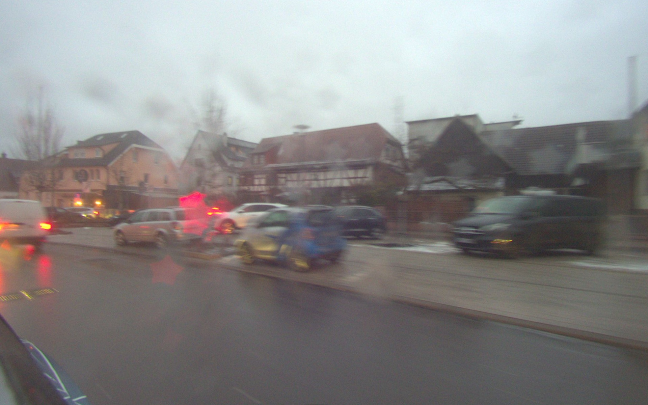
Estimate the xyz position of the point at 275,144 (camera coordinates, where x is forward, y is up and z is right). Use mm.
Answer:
(42499, 6932, -5532)

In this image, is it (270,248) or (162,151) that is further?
(162,151)

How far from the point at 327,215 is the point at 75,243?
12.5 m

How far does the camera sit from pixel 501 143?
35.4 m

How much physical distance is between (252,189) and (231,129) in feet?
97.5

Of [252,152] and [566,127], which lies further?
[252,152]

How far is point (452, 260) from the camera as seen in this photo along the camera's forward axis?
937 centimetres

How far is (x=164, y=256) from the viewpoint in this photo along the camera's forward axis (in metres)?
10.8

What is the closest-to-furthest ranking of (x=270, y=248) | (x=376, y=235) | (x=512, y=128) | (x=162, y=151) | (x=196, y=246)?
1. (x=270, y=248)
2. (x=196, y=246)
3. (x=376, y=235)
4. (x=512, y=128)
5. (x=162, y=151)

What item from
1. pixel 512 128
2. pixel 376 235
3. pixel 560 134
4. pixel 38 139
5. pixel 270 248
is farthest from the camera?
pixel 512 128

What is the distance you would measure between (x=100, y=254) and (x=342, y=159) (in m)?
26.0

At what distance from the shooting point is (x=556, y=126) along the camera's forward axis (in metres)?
34.3

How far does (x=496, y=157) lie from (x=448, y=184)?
14.7 ft

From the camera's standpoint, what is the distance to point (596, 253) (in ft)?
34.2

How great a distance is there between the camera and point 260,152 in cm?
4091

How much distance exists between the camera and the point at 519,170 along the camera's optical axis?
1271 inches

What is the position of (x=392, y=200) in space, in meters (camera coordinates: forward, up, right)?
(23.83, 0.06, 5.18)

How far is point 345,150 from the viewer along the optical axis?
116 ft

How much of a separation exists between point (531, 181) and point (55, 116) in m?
38.0

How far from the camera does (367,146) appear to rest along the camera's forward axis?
112 ft

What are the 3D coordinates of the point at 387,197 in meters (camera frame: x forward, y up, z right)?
(24.04, 0.28, 4.90)

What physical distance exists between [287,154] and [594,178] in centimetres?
2883

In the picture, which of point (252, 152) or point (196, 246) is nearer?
point (196, 246)
